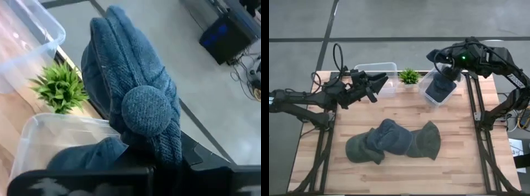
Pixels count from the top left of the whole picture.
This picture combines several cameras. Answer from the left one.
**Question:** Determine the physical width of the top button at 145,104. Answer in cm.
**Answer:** 1.9 centimeters wide.

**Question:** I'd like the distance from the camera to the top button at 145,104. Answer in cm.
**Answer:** I'd say 7.1 centimeters.

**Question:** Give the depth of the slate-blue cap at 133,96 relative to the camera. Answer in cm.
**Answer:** Somewhere near 7.1 centimeters.

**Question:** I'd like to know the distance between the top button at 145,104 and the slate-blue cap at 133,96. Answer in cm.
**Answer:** Estimated: 0.6 centimeters.

